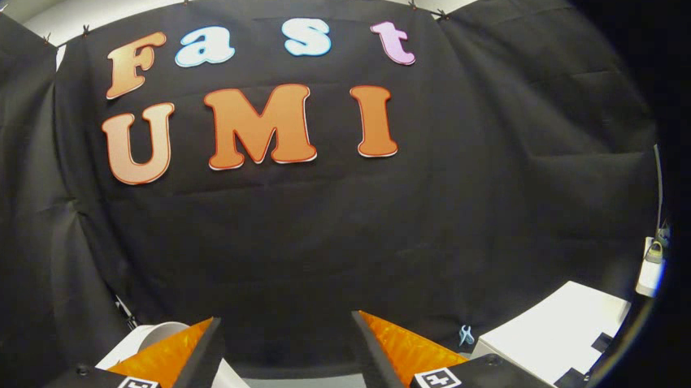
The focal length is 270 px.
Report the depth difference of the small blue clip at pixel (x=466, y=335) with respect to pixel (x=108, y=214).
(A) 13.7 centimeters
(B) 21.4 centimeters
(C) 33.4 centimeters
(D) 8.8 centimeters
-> C
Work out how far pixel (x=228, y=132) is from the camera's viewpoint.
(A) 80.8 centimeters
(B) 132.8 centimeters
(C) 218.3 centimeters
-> A
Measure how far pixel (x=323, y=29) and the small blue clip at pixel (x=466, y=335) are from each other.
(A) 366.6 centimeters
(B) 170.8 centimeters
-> B
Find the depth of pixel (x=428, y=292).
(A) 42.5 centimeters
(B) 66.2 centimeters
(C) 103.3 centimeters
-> C
